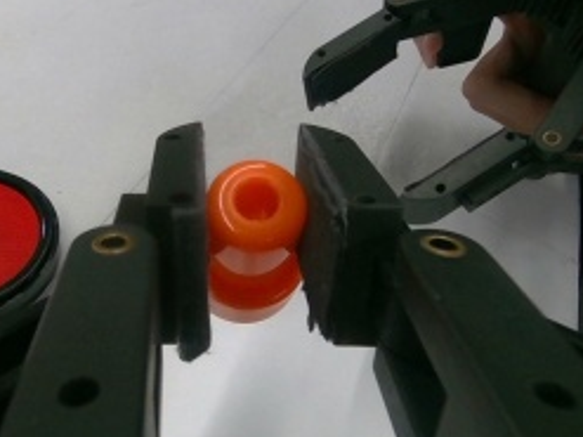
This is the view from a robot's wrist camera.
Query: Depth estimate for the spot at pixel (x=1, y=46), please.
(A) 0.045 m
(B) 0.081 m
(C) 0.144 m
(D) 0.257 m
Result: D
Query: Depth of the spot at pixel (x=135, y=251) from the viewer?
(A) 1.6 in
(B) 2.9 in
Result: B
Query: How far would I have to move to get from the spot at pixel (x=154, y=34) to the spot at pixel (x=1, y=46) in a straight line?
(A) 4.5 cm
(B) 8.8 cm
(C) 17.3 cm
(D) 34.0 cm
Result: B
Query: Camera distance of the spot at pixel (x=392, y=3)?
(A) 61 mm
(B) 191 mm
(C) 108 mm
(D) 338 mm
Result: B
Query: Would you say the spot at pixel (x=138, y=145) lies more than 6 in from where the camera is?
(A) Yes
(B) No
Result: A
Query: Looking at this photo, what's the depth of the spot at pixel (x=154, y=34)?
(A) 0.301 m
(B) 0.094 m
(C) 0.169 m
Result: A
